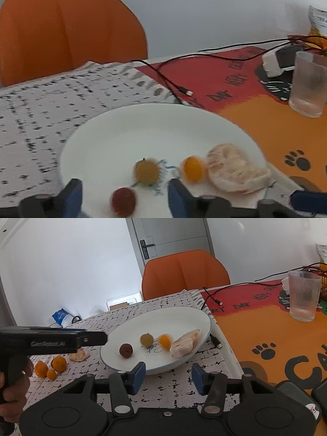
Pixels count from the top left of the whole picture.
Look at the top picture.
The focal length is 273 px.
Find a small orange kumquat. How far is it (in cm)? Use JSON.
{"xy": [194, 169], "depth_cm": 26.4}
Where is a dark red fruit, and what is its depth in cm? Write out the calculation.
Location: (123, 201)
Edges: (110, 203), (136, 203)
Span in the image = 136 − 110 = 26 px
Physical span ≈ 2.3 cm
Distance = focal length × physical span ÷ span in the image = 273 × 2.3 ÷ 26 = 24.1 cm
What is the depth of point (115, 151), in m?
0.307
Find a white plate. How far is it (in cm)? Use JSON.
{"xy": [115, 128], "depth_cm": 32.4}
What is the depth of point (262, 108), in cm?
43.2
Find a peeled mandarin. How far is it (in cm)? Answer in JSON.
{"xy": [234, 172], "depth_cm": 24.1}
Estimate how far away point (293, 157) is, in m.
0.319
